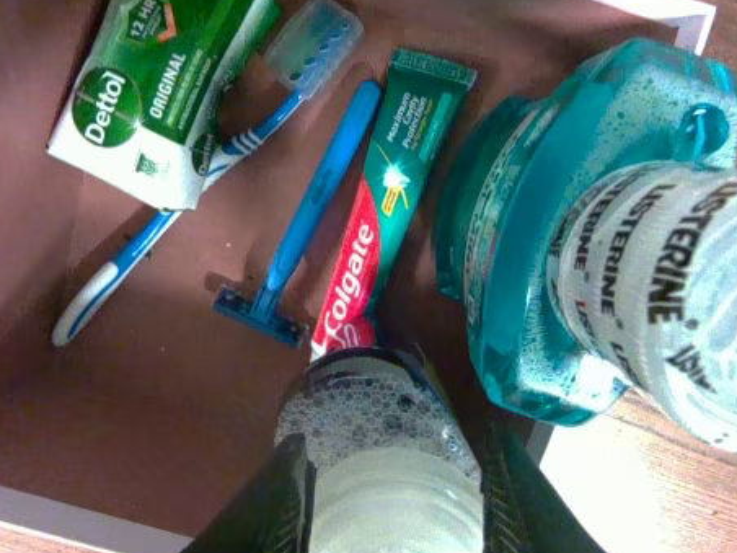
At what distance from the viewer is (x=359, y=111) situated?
208 mm

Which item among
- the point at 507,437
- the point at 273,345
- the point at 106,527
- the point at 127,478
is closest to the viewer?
the point at 507,437

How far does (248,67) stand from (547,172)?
156mm

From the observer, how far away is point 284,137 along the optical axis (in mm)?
223

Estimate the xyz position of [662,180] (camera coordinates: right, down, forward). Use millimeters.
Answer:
(39, -13, 69)

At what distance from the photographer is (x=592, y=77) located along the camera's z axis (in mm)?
97

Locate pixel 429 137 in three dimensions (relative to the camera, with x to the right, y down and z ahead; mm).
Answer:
(24, -53, 203)

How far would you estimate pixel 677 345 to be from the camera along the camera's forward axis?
0.186ft

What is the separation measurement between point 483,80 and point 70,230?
190mm

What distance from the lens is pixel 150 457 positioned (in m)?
0.210

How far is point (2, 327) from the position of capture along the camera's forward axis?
0.686 ft

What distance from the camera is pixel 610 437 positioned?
24.9 cm

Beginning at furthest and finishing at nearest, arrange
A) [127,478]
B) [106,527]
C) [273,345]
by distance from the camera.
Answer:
[273,345]
[127,478]
[106,527]

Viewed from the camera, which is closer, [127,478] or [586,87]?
[586,87]

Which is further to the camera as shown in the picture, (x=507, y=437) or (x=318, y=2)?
(x=318, y=2)

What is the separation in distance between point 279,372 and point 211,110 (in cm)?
11.8

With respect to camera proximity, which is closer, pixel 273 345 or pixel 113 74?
pixel 113 74

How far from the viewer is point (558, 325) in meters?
0.100

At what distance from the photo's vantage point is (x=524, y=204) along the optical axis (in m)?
0.100

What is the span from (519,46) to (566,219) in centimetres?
14.9

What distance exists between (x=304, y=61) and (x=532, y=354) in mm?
155

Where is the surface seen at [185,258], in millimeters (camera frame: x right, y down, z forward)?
(-81, -8, 235)

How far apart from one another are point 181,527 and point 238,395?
7.0 cm
